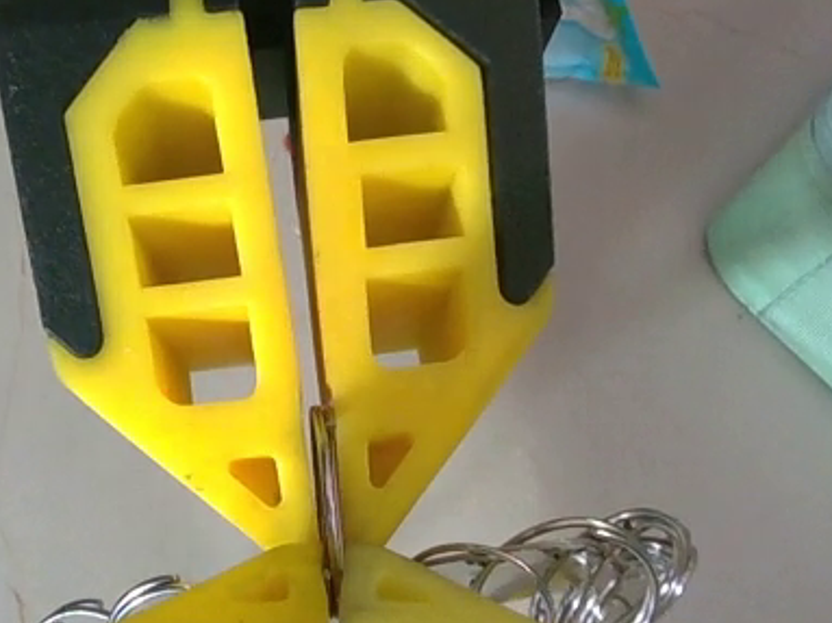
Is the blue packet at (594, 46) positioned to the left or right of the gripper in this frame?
Right
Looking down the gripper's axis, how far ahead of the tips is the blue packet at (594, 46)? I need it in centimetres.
38.4 centimeters
